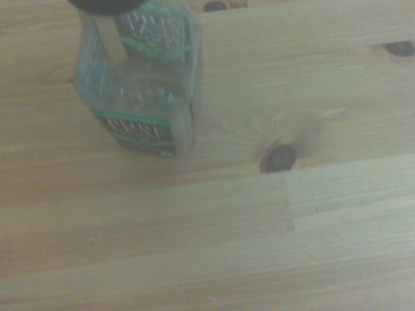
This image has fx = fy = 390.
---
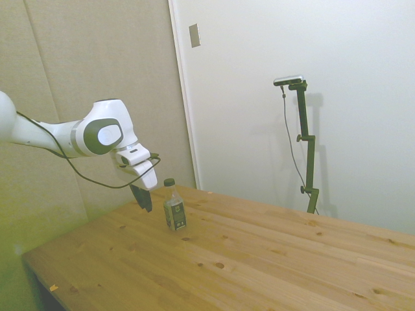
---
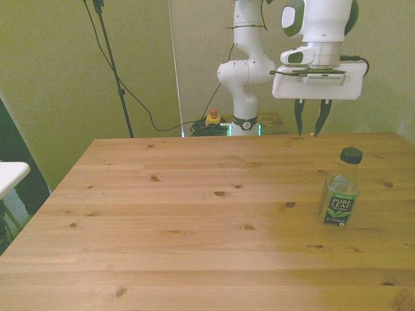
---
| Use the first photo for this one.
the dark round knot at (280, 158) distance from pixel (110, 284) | 16.3 cm |
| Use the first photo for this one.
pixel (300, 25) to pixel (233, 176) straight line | 14.3 cm |
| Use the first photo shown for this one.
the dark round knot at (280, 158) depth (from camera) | 31.4 cm |
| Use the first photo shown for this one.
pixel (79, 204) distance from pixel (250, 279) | 14.3 cm |
